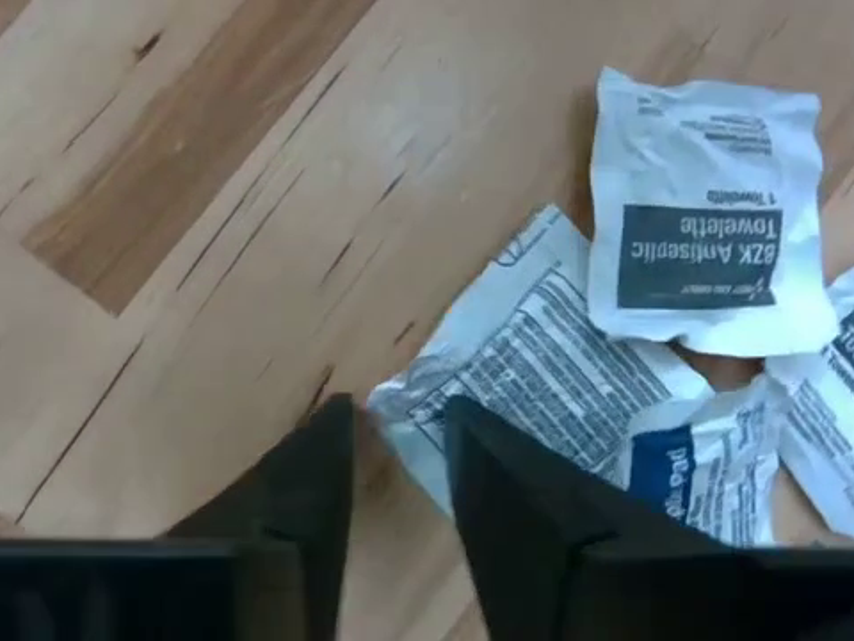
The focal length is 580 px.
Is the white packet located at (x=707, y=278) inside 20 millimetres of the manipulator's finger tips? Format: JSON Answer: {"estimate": false}
